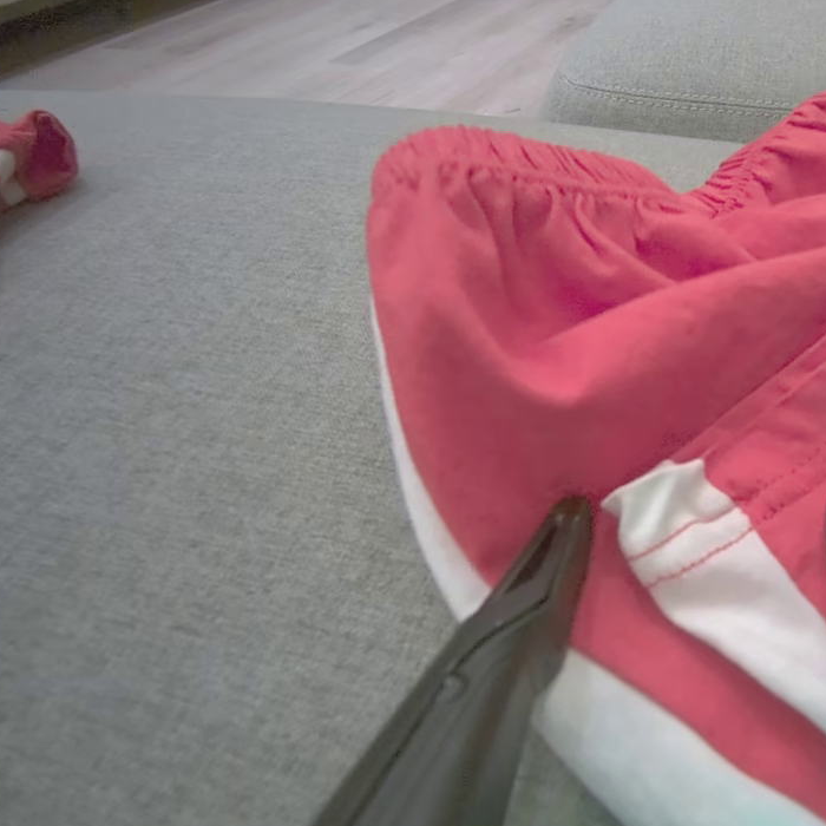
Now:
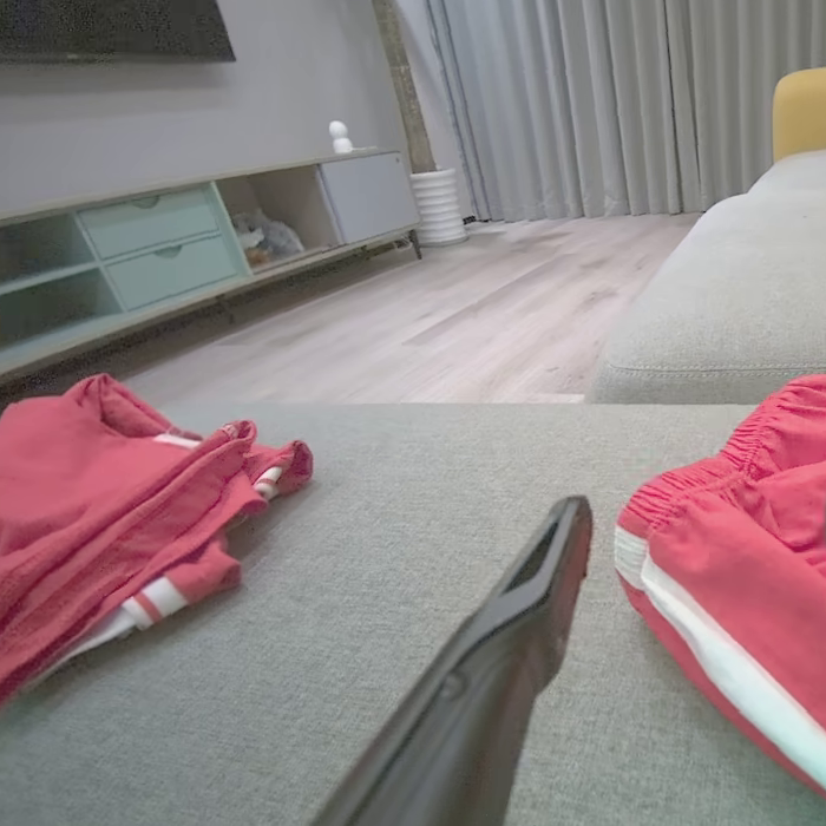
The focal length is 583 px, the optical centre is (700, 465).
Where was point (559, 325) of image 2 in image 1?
[526, 55]
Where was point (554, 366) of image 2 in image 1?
[515, 107]
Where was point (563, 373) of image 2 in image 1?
[526, 118]
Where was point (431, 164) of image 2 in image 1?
out of view
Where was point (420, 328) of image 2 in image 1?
[354, 43]
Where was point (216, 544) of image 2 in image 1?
out of view
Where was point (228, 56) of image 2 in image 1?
out of view
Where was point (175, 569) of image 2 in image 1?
out of view
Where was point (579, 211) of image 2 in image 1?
out of view
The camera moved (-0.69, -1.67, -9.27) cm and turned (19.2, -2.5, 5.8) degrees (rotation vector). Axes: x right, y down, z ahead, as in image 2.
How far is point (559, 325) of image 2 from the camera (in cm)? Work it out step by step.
Same point in image 1: (526, 55)
Lens distortion: small
Corrected for the turn = (526, 55) rotated by (-19.2, 2.5, -5.8) degrees = (551, 316)
Shift in y = 316 - 325 = -9 px, too small to triangulate
Depth by eye ≈ 177.8 cm
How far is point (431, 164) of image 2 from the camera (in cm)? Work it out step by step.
Same point in image 1: out of view, so can't triangulate
Depth by eye ≈ 300.9 cm
